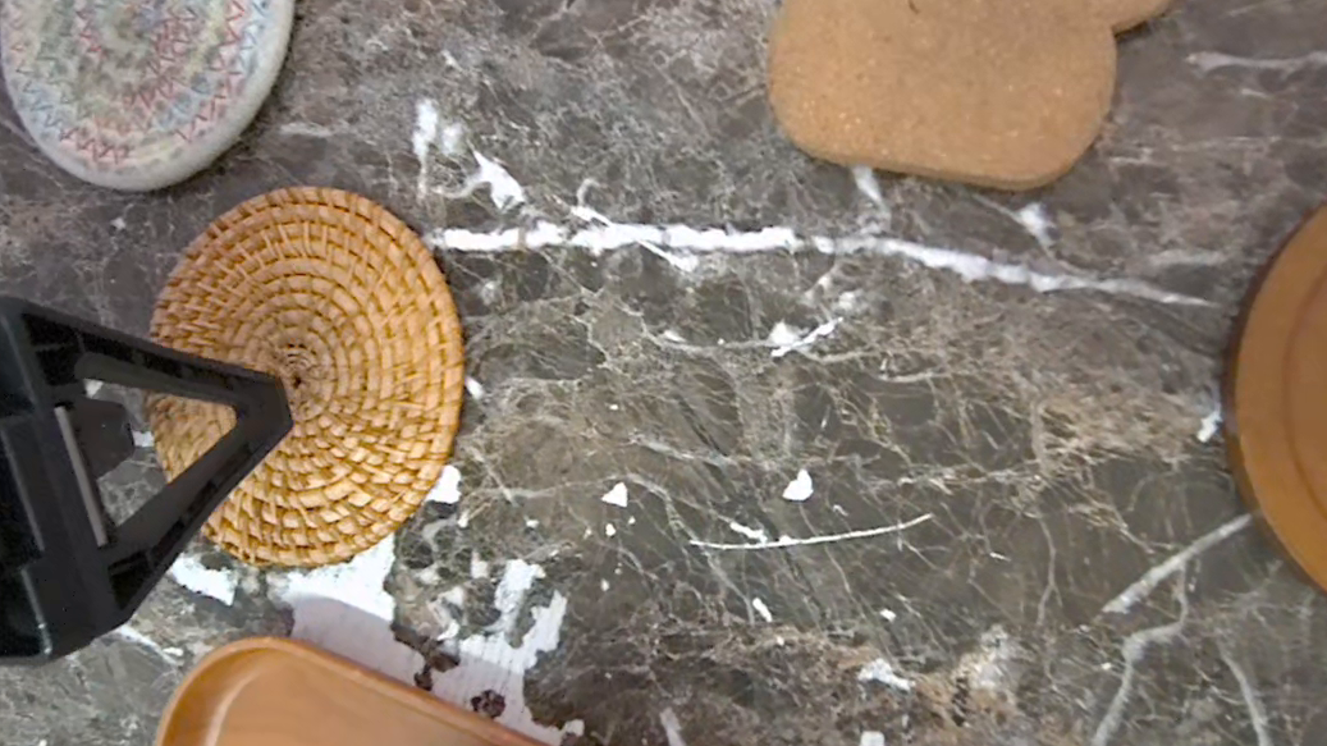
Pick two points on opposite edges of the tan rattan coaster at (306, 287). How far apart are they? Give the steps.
Physical size ≈ 10.5 cm
Edges: (268, 193), (367, 548)
Size in the image = √((367 - 268)² + (548 - 193)²) = 369 px
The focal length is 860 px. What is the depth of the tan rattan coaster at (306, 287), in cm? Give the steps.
Depth = focal length × physical size / size in the image = 860 × 10.5 / 369 = 24.5 cm
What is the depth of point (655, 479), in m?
0.241
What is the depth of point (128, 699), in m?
0.270
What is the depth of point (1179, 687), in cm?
21.5
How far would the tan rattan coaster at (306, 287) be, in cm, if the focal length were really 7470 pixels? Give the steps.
Depth = focal length × physical size / size in the image = 7470 × 10.5 / 369 = 212.6 cm
